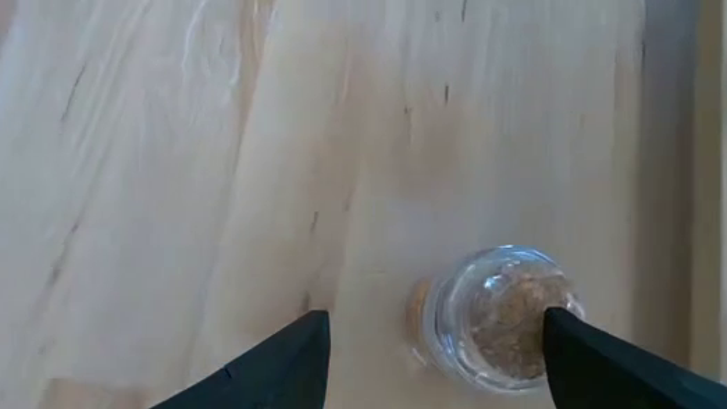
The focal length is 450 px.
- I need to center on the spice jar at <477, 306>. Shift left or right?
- Right, judging by the image.
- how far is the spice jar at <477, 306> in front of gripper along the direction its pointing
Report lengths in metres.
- I'd say 0.007 m.
